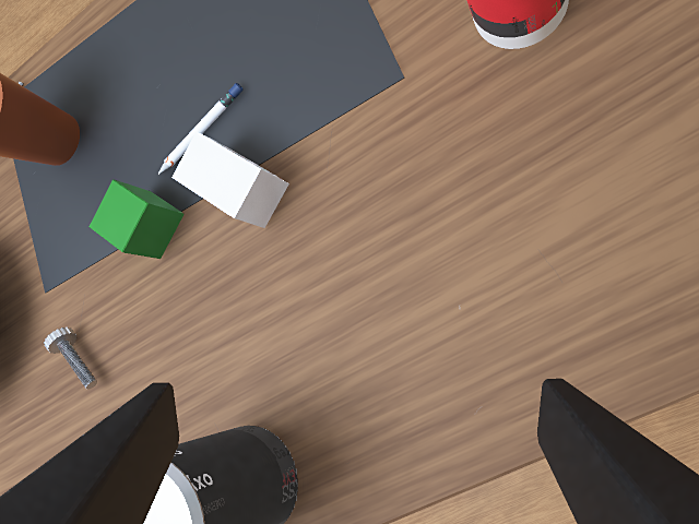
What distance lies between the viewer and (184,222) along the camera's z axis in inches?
17.31

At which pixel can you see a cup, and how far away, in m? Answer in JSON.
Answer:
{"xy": [34, 127], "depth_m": 0.447}

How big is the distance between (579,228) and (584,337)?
6.4cm

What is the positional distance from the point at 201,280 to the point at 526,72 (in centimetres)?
27.5

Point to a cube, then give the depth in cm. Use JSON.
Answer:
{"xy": [135, 221], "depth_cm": 40.3}

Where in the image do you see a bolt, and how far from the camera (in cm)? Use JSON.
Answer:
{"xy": [66, 346], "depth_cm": 45.3}

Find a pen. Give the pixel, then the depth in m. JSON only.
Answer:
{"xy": [202, 126], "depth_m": 0.433}

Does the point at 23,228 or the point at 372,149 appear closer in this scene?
the point at 372,149

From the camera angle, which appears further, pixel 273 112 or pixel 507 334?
pixel 273 112

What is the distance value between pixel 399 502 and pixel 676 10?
339mm

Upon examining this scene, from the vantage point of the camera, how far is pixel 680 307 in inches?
11.91

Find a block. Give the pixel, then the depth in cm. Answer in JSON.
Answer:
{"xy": [229, 180], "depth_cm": 37.7}

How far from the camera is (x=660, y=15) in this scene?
0.323 metres

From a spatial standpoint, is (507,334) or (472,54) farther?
(472,54)

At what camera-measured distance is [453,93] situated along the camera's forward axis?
0.366 meters

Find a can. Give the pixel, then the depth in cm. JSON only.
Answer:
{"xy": [228, 480], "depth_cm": 31.0}

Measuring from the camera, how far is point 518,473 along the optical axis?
1013mm

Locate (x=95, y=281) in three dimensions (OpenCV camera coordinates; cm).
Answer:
(-21.6, 1.6, 46.8)

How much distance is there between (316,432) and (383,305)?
99mm

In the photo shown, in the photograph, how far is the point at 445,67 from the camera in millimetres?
371

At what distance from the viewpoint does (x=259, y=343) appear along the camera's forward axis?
401mm

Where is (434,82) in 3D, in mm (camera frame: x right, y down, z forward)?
(57, -121, 372)

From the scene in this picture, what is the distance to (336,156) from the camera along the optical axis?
0.394 m
